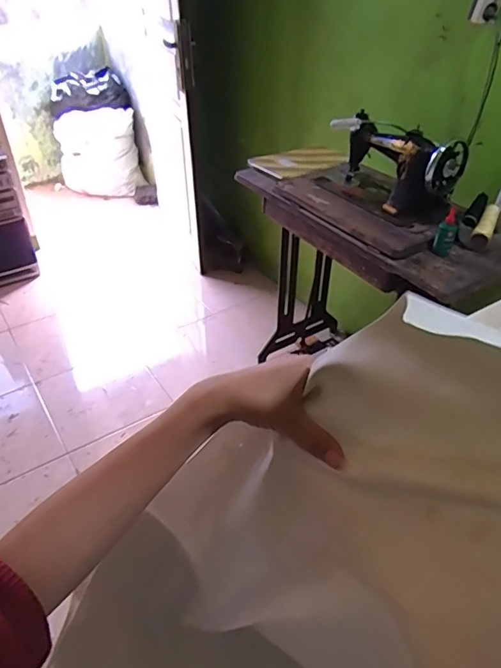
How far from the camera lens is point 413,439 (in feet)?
1.13

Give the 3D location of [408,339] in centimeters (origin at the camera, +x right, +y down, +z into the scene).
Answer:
(11.1, 0.4, 34.5)

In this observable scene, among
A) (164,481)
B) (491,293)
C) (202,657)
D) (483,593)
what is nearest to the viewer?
(483,593)

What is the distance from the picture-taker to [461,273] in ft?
3.65

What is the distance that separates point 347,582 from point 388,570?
4.8cm

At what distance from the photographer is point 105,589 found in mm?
570

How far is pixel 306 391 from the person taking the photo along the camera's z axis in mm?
400

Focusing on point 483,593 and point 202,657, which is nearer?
point 483,593

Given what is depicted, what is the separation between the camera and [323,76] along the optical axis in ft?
5.62

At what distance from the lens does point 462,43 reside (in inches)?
47.29

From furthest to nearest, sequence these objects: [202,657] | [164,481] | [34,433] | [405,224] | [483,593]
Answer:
[34,433], [405,224], [202,657], [164,481], [483,593]

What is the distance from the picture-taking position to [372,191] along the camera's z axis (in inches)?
55.11

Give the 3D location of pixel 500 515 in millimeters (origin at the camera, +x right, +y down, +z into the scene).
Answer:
(161, 117, 317)

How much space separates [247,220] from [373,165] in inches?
34.27

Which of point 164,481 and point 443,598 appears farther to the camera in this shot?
point 164,481

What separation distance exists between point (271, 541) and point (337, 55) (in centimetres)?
166.5

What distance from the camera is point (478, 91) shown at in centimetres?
121.0

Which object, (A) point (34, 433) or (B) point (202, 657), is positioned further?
(A) point (34, 433)

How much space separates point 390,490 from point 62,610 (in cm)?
40.5

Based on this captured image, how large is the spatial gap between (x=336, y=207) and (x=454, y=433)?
1051mm

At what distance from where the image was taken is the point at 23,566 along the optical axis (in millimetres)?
341

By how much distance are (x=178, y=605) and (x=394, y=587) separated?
35.9 centimetres

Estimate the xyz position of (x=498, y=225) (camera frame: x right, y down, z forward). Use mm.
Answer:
(593, -259, 1170)
